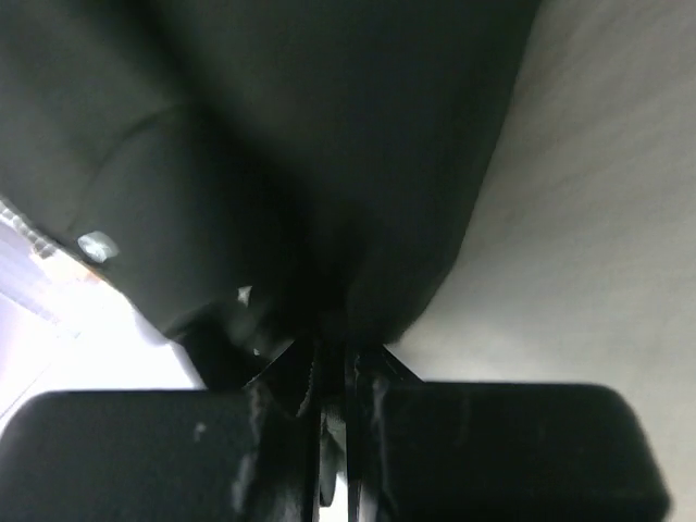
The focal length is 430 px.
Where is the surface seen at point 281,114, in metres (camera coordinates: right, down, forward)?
(-0.019, -0.041, 0.117)

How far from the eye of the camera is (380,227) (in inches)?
5.37

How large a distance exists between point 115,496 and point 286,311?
0.415 ft

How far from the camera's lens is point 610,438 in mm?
32

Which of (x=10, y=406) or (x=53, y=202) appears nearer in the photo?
(x=53, y=202)

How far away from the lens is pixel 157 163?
0.135 metres

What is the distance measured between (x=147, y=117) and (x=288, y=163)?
4.6cm

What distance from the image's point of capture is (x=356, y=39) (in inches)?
3.78

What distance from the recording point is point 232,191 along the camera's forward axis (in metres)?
0.138

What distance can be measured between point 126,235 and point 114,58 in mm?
57

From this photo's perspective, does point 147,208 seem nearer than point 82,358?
Yes

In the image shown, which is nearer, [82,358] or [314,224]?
[314,224]

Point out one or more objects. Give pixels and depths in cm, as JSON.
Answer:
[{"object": "pale button", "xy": [96, 246], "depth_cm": 14.9}, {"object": "black shirt", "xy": [327, 143], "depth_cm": 11.9}]

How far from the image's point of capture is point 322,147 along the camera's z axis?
121 millimetres

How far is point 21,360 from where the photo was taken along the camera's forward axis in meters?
0.482

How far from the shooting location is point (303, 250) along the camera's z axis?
0.482 ft

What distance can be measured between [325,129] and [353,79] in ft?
0.055

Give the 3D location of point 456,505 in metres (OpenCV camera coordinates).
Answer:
(0.007, 0.017, 0.029)
